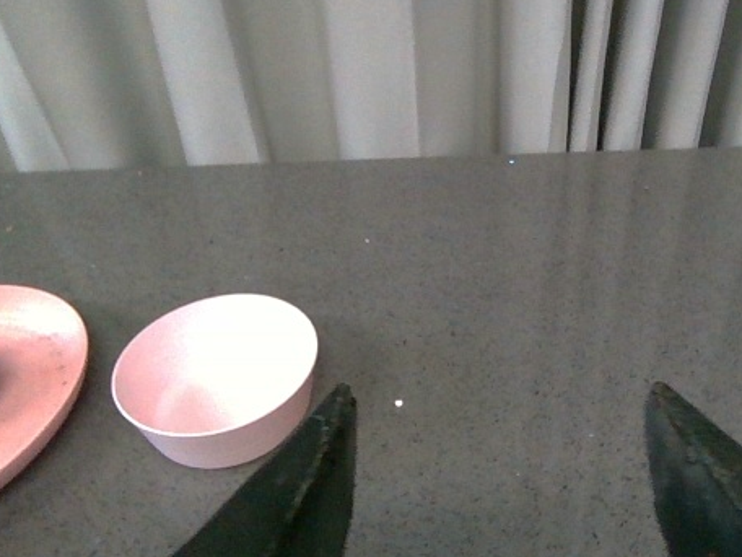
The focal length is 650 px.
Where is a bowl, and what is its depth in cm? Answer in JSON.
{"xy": [213, 381], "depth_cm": 42.5}
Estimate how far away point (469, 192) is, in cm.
66.3
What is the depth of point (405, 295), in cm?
51.1
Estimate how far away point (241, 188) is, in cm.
67.1
